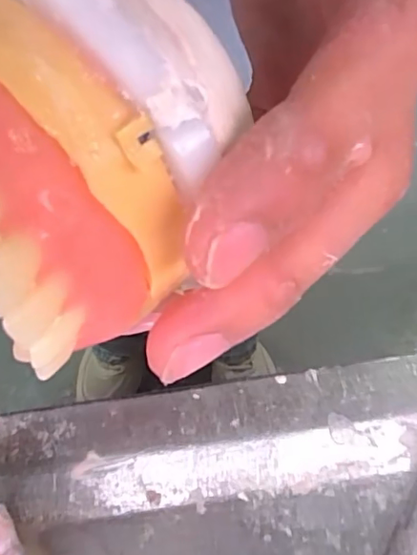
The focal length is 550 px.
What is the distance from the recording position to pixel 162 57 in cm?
7.0

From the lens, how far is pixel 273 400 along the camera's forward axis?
0.182 meters

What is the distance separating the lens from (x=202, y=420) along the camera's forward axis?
0.180 meters

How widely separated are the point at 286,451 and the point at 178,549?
0.143ft

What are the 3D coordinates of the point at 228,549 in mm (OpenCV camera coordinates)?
(6, 81, 167)

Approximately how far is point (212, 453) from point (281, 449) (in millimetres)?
22

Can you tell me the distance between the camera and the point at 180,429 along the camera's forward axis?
7.04 inches

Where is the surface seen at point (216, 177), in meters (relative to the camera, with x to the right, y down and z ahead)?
(0.001, -0.013, 0.074)

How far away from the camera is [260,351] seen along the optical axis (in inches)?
37.82

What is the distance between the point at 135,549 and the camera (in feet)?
0.551

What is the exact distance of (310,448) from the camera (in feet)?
0.580

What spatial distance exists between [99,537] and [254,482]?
0.164 ft

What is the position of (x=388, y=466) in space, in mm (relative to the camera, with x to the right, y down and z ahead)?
(56, 59, 177)

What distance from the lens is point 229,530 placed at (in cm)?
17.0

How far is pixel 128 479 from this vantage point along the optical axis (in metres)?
0.174
